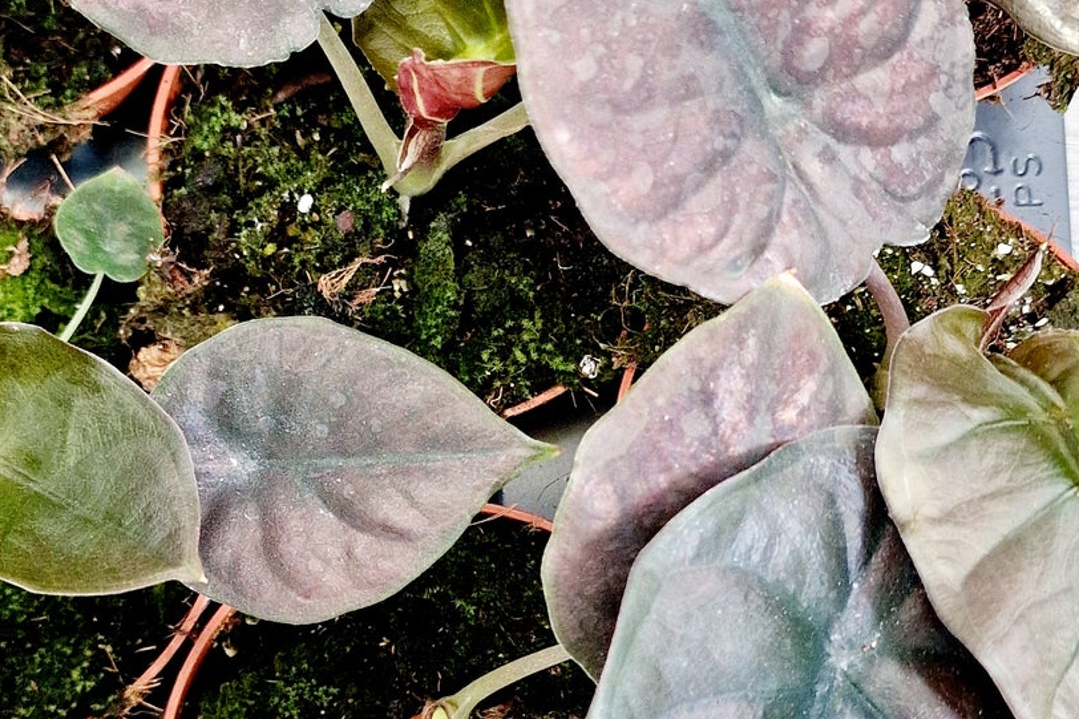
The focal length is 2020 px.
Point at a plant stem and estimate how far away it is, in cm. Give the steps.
Location: (360, 97)
Endpoints: (320, 19), (395, 184)
Size in the image = sqrt((395 - 320)^2 + (184 - 19)^2) = 181 px
Real size: about 3.6 cm
Depth = focal length * real size / size in the image = 2020 * 3.6 / 181 = 40.2 cm
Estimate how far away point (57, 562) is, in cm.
34.1
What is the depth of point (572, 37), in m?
0.314
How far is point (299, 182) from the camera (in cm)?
42.9
